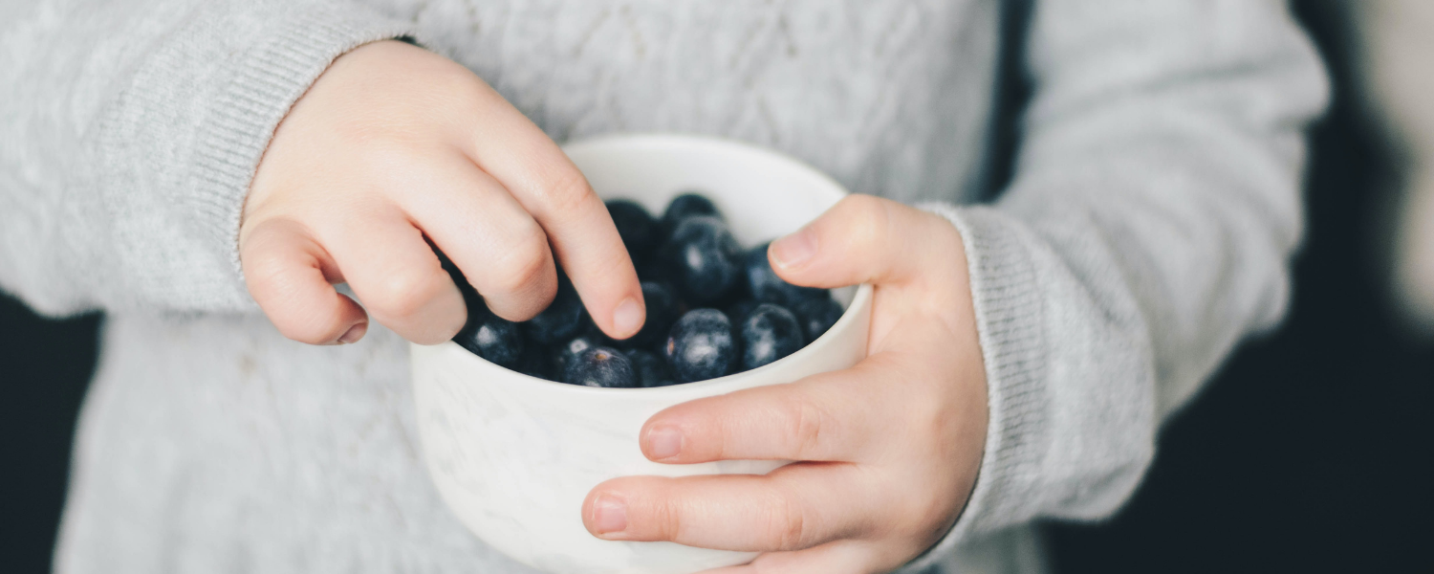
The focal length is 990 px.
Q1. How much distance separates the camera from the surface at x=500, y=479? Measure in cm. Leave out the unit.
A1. 17.6

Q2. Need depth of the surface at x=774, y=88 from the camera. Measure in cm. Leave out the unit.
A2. 26.1

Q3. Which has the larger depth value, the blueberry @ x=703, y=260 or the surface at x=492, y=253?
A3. blueberry @ x=703, y=260

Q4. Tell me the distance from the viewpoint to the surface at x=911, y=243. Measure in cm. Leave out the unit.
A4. 19.5

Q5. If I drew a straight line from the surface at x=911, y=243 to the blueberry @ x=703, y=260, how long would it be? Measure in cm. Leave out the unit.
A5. 4.2

